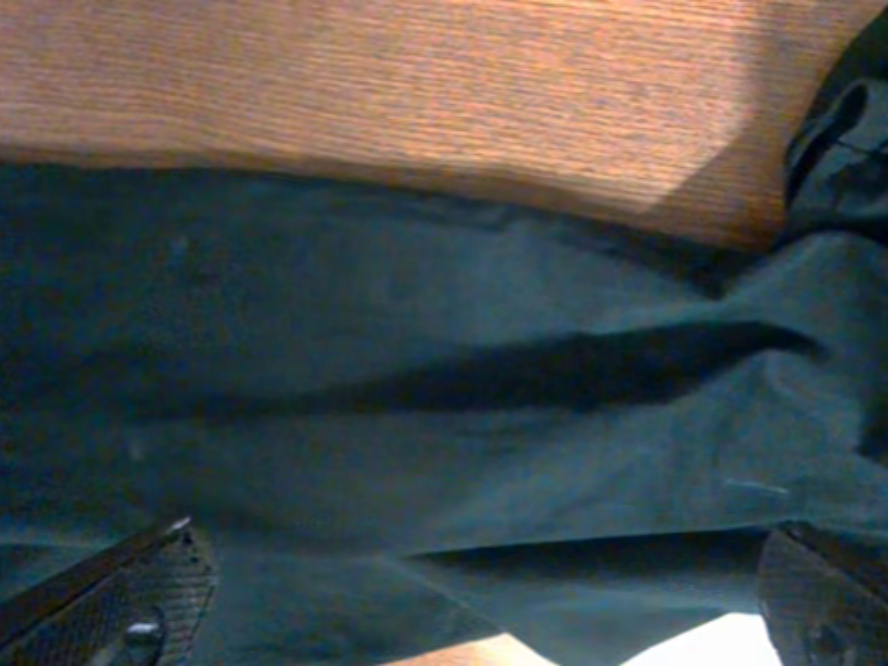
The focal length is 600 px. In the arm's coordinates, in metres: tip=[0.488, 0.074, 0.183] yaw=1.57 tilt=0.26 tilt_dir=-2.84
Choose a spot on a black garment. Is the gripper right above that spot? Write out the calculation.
Black garment: pixel (483, 409)
Where the gripper would land: (519, 335)
Gap right in the image ≈ -0.016 m
Gap up in the image ≈ -0.035 m
Image right, in the arm's axes = (cos(yaw), sin(yaw)) = (cos(1.57), sin(1.57)) = (0.001, 1.000)
Image up, in the arm's axes = (-sin(yaw), cos(yaw)) = (-1.000, 0.001)
Move = gap right × image right + gap up × image up = -0.016 × (0.001, 1.000) + (-0.035) × (-1.000, 0.001) = (0.035, -0.016) m
Target = tip + move = (0.488, 0.074) + (0.035, -0.016) = (0.523, 0.058) m
Distance to move = √(0.035² + (-0.016)²) = 0.038 m
Lined up (within 0.02 m)? 0.038 ≥ 0.02, so no
